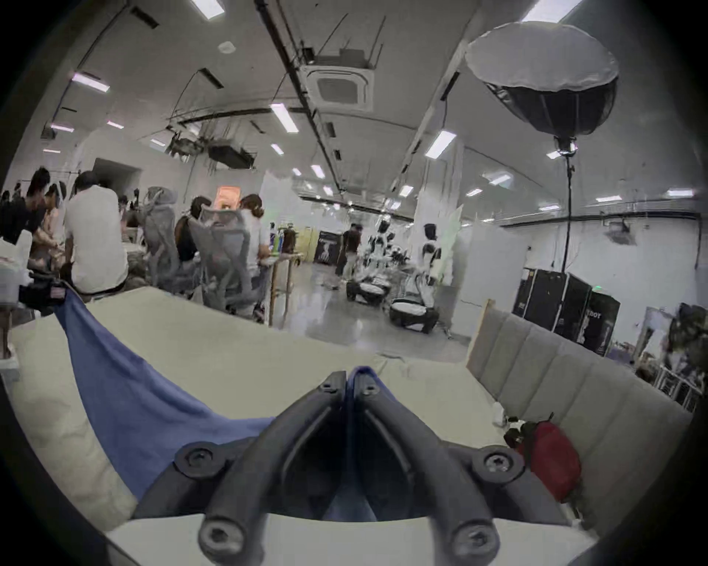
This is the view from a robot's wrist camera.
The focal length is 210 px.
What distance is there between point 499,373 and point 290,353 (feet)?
2.9 ft
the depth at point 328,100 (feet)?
8.1 ft
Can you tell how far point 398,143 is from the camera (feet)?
19.3 ft
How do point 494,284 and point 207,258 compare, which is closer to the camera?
Point 207,258
